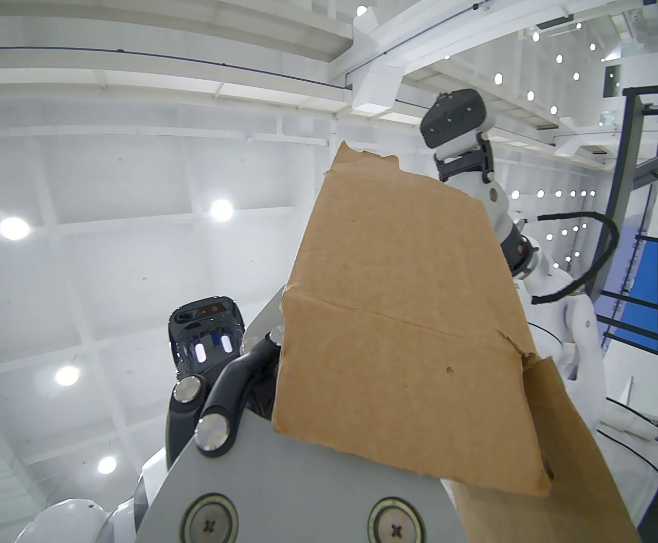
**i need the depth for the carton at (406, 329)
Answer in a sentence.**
From where the picture was taken, the carton at (406, 329) is about 0.07 metres away.

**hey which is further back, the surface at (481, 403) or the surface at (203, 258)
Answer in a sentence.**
Of the surface at (481, 403) and the surface at (203, 258), the one farther from the camera is the surface at (203, 258).

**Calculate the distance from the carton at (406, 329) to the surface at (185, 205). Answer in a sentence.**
The carton at (406, 329) and the surface at (185, 205) are 3.84 metres apart.

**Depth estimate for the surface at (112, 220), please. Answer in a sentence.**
The surface at (112, 220) is at a depth of 3.12 metres.

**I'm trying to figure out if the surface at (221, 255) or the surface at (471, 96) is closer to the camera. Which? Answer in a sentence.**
Between the surface at (221, 255) and the surface at (471, 96), the one more in the foreground is the surface at (471, 96).

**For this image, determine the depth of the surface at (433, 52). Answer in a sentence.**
From where the picture was taken, the surface at (433, 52) is about 2.78 metres away.

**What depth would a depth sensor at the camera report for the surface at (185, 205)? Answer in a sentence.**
The z-distance from the camera to the surface at (185, 205) is 3.40 metres.

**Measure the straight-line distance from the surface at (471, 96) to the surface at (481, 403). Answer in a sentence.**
The surface at (481, 403) lies at a distance from the surface at (471, 96) of about 0.22 metres.

